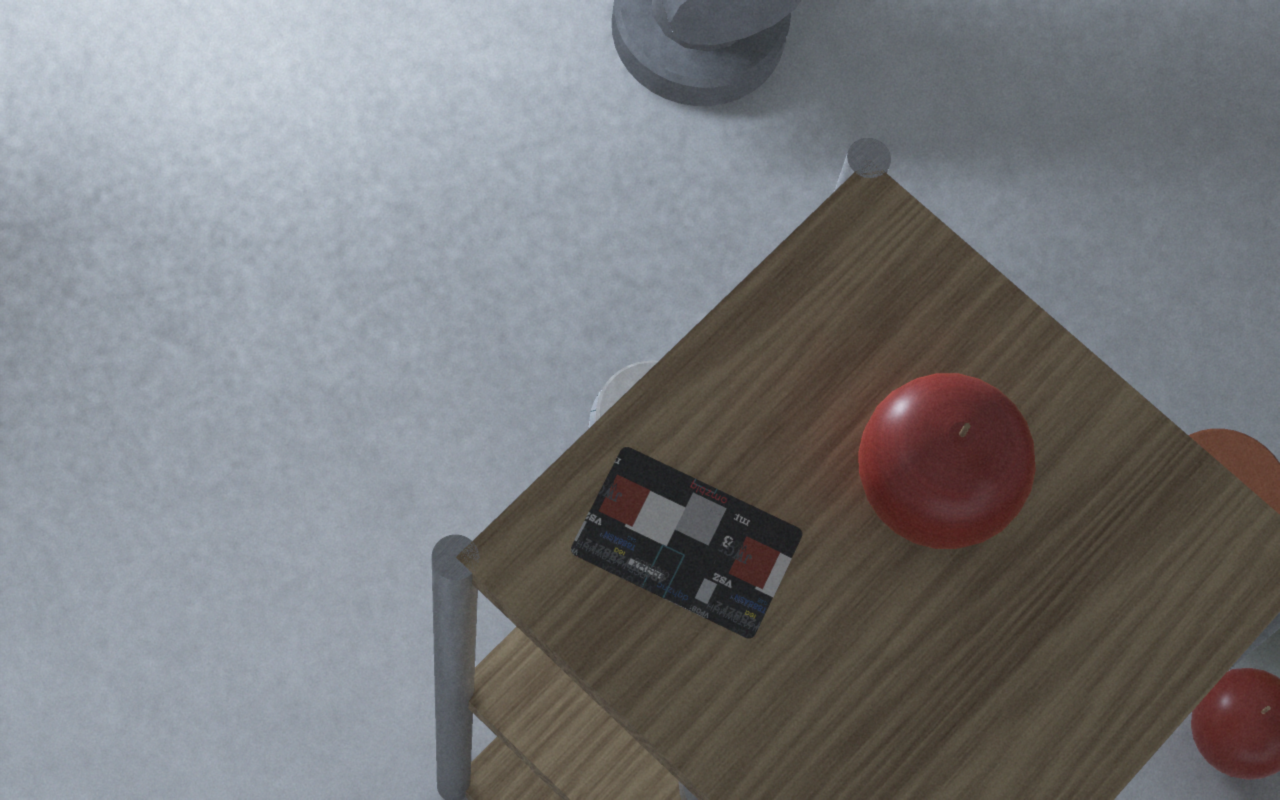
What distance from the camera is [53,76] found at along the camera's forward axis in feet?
5.371

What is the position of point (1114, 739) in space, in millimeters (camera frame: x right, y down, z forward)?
(198, 142, 1038)

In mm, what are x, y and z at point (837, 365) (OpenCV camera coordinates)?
(86, -15, 1087)

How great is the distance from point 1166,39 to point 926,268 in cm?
67.2

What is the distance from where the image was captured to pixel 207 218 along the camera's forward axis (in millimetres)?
1610

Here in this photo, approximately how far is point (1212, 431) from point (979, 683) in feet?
1.647

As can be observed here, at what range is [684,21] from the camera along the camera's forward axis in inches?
61.23

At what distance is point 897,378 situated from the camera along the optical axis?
3.567 ft

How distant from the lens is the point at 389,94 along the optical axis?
165.0 centimetres

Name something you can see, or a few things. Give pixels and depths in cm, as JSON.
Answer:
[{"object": "card", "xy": [687, 542], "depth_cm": 105.4}]

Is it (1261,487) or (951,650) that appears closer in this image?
(951,650)

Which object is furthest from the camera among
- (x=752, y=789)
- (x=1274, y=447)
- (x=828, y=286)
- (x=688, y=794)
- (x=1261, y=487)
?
(x=1274, y=447)

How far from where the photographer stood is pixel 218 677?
150.7 cm

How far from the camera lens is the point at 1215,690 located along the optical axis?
1.498 metres

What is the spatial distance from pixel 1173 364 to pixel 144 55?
708 mm

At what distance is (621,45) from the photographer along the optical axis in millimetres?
1651

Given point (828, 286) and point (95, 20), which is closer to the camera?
point (828, 286)

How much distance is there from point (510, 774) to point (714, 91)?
0.473 metres
